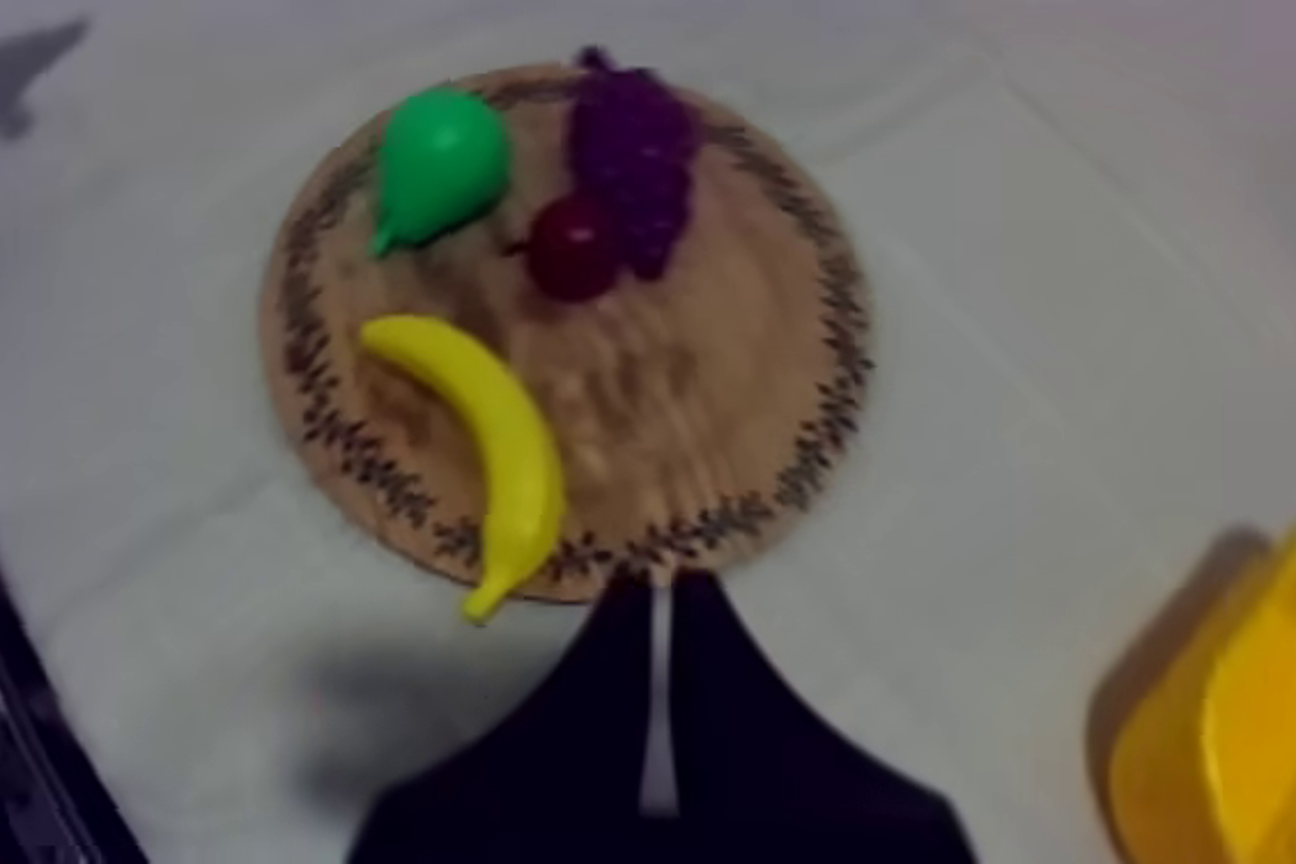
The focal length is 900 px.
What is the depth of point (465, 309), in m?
0.419
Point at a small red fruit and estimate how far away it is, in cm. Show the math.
Pixel: (571, 244)
Edges: (551, 204), (590, 300)
Apparent size = √((590 - 551)² + (300 - 204)²) = 104 px
Real size ≈ 5.0 cm
Distance = focal length · real size / apparent size = 900 · 5.0 / 104 = 43.3 cm
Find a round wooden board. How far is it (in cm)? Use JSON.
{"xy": [695, 375], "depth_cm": 42.8}
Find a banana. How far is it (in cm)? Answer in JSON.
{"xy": [410, 341], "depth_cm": 37.7}
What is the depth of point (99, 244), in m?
0.388
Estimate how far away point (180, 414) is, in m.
0.369
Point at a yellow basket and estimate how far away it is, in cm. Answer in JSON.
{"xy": [1278, 743], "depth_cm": 42.5}
